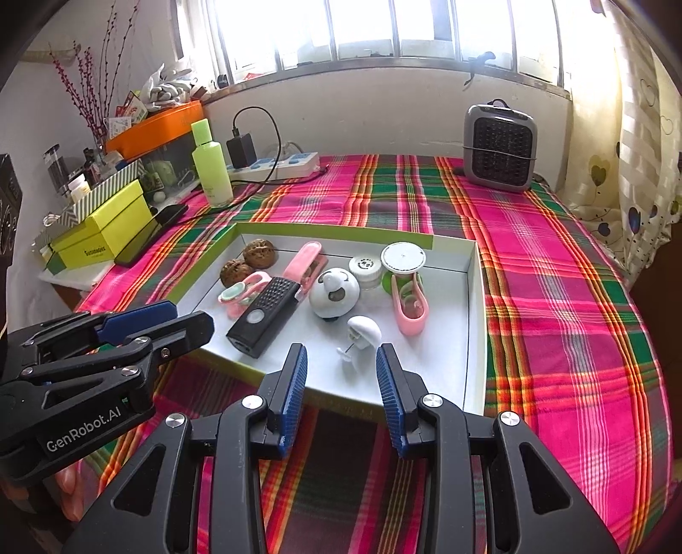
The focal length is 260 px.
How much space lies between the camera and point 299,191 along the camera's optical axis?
1.274ft

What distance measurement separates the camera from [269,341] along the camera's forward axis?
0.593 feet

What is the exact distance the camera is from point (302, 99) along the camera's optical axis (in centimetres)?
50.2

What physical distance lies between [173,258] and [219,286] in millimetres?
126

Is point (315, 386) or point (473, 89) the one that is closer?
point (315, 386)

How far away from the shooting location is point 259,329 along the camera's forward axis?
17.1 centimetres

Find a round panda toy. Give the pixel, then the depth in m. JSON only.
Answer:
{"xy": [335, 294], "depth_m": 0.191}

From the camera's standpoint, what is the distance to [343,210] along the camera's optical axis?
319mm

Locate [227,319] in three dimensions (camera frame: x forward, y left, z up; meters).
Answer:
(0.212, 0.096, -0.029)

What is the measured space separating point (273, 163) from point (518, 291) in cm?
45.1

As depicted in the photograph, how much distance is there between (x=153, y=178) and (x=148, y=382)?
65.1cm

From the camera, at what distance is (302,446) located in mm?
134

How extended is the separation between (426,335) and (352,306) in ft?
0.191

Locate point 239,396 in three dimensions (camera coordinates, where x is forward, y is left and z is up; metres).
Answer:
(0.161, 0.069, -0.077)

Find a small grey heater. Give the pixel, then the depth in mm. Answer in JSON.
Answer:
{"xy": [499, 147], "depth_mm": 291}

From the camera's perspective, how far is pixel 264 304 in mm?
187

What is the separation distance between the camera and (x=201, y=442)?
62mm

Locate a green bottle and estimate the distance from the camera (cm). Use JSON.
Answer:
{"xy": [212, 168], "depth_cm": 35.5}

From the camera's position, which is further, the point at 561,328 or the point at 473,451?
the point at 561,328
